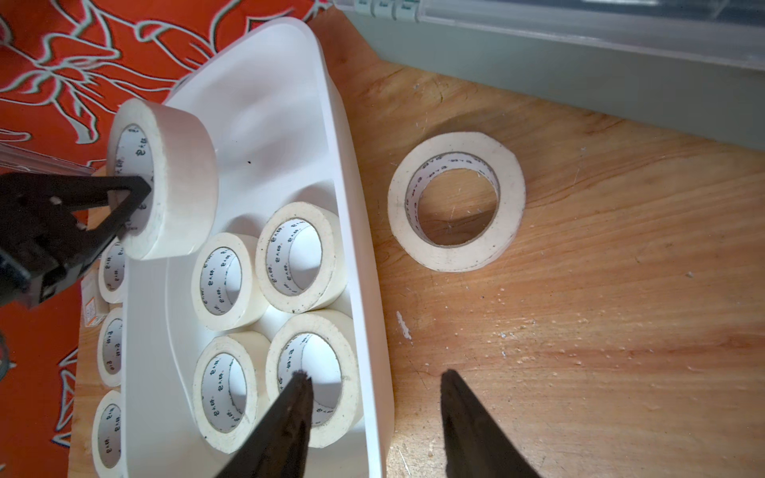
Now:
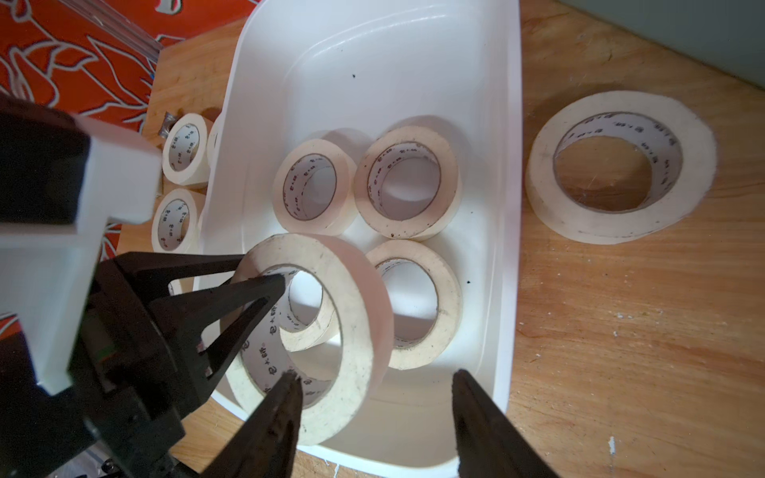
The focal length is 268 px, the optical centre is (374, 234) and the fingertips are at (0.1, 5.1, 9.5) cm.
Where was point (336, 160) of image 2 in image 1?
[238, 249]
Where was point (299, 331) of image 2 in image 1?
[233, 429]
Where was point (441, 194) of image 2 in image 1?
[324, 261]
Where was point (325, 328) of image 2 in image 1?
[253, 420]
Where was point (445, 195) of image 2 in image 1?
[327, 262]
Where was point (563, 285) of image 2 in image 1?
[452, 317]
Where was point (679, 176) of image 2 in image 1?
[500, 200]
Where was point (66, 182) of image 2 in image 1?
out of view
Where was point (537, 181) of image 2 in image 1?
[396, 231]
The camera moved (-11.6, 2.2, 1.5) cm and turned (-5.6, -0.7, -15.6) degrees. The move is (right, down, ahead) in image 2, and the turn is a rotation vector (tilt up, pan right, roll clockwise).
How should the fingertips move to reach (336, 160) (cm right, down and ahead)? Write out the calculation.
Same point in image 1: (238, 249)
Lens distortion: small
Corrected for the turn = (238, 249) rotated by (5.6, 0.7, 15.6) degrees = (246, 186)
Parallax in x = 246 - 336 = -90 px
Pixels from centre = 246 - 374 = -128 px
Depth = (focal length * move right - pixels from centre * move ahead) / parallax = (268 * (-11.6) - (-128) * 1.5) / (-90) = (-3108.8 - (-192)) / (-90) = -2916.8 / (-90) = 32.4 cm
Right of the camera ≈ -4.6 cm
Down from the camera ≈ -8.3 cm
Offset = (right, down, depth) - fingertips = (-4.6, -8.3, 32.4) - (0.1, 5.1, 9.5) = (-4.7, -13.4, 22.9) cm
Is that point where the fingertips would close? no
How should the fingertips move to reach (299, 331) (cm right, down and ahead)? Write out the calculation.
Same point in image 1: (233, 429)
Lens distortion: small
Corrected for the turn = (233, 429) rotated by (5.6, 0.7, 15.6) degrees = (204, 350)
Parallax in x = 204 - 299 = -95 px
Pixels from centre = 204 - 374 = -170 px
Depth = (focal length * move right - pixels from centre * move ahead) / parallax = (268 * (-11.6) - (-170) * 1.5) / (-95) = (-3108.8 - (-255)) / (-95) = -2853.8 / (-95) = 30.0 cm
Right of the camera ≈ -8.4 cm
Down from the camera ≈ 10.2 cm
Offset = (right, down, depth) - fingertips = (-8.4, 10.2, 30.0) - (0.1, 5.1, 9.5) = (-8.5, 5.1, 20.5) cm
Is that point where the fingertips would close? no
